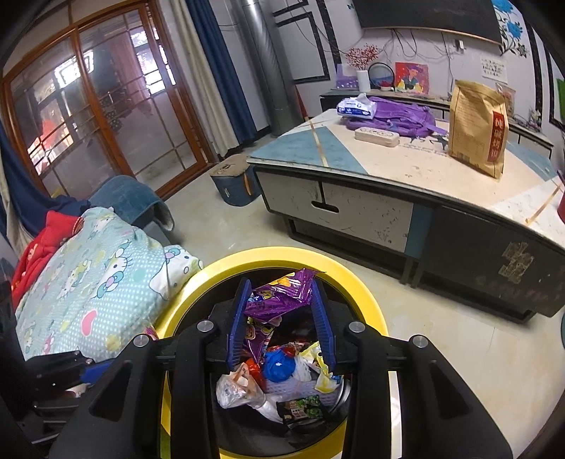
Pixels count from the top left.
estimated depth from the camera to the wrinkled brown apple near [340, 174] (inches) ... not in the image
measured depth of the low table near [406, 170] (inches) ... 18.8
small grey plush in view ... no
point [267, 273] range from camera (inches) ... 11.0
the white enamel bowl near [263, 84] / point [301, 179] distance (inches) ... can't see any white enamel bowl
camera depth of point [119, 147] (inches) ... 54.8
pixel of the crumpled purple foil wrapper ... [283, 297]
